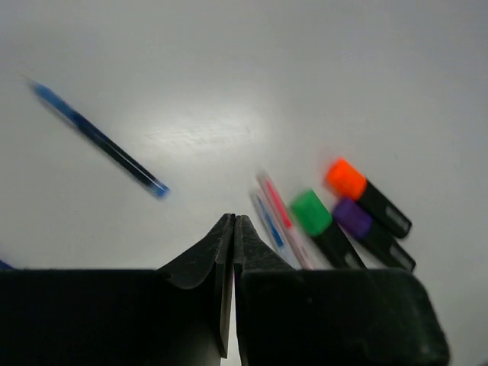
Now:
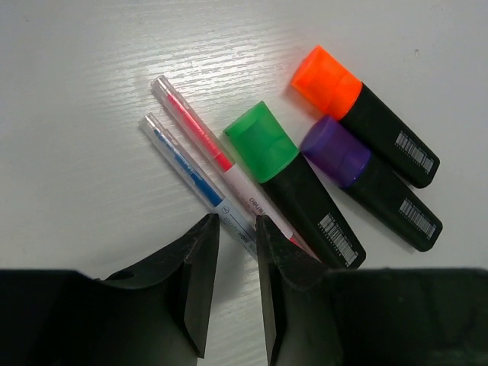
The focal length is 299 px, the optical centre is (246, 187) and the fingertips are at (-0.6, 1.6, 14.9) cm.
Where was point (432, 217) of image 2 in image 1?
[409, 258]
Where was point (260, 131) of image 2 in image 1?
[310, 206]
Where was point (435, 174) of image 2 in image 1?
[409, 232]
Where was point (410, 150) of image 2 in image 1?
[394, 217]
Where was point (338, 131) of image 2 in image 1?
[353, 206]
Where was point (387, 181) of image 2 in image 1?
[382, 235]
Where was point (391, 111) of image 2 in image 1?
[383, 195]
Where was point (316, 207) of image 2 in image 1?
[343, 250]
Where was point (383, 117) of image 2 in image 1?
[378, 199]
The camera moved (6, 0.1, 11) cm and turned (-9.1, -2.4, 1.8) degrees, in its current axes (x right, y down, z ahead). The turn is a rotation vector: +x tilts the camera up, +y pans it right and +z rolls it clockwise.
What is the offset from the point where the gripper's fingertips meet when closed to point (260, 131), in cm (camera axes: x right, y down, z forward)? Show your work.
Match in image 1: (310, 206)
Lens distortion: small
Corrected for the turn = (310, 206) rotated by (9.1, 2.4, -1.8) degrees = (323, 156)
Disparity in x = 323 - 260 = 63 px
Pixels from centre = 323 - 246 = 77 px
Depth = (focal length · move right - pixels from centre · move ahead) / disparity = (299 · 6 - 77 · 11) / 63 = (1794 - 847) / 63 = 947 / 63 = 15.0 cm
Right of the camera = (x - centre x) · depth / focal length = (260 - 246) · 15.0 / 299 = 0.7 cm
Down from the camera = (y - centre y) · depth / focal length = (131 - 187) · 15.0 / 299 = -2.8 cm
Offset = (right, down, depth) - fingertips = (0.7, -2.8, 15.0) - (-0.6, 1.6, 14.9) = (1.3, -4.4, 0.1) cm
Between the fingers? no
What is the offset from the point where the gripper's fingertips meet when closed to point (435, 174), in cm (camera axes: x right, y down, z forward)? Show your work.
Match in image 1: (409, 232)
Lens distortion: small
Corrected for the turn = (409, 232) rotated by (9.1, 2.4, -1.8) degrees = (425, 179)
Disparity in x = 425 - 435 = -10 px
Pixels from centre = 425 - 246 = 179 px
Depth = (focal length · move right - pixels from centre · move ahead) / disparity = (299 · 6 - 179 · 11) / (-10) = (1794 - 1969) / (-10) = -175 / (-10) = 17.5 cm
Right of the camera = (x - centre x) · depth / focal length = (435 - 246) · 17.5 / 299 = 11.1 cm
Down from the camera = (y - centre y) · depth / focal length = (174 - 187) · 17.5 / 299 = -0.8 cm
Offset = (right, down, depth) - fingertips = (11.1, -0.8, 17.5) - (-0.6, 1.6, 14.9) = (11.7, -2.4, 2.6) cm
Between the fingers? no
